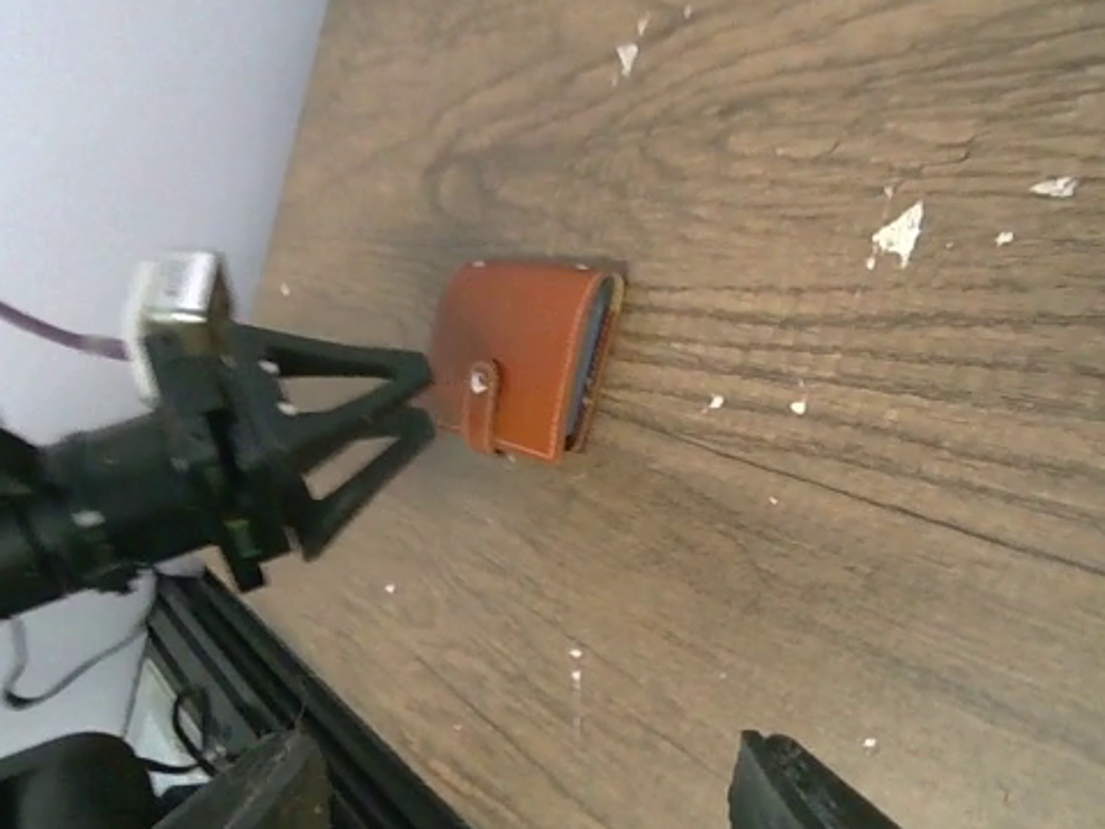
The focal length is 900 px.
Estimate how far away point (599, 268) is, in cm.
36.6
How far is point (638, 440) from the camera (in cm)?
33.5
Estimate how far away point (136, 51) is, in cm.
63.5
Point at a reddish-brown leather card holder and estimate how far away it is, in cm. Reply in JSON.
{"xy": [523, 330], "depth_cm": 36.9}
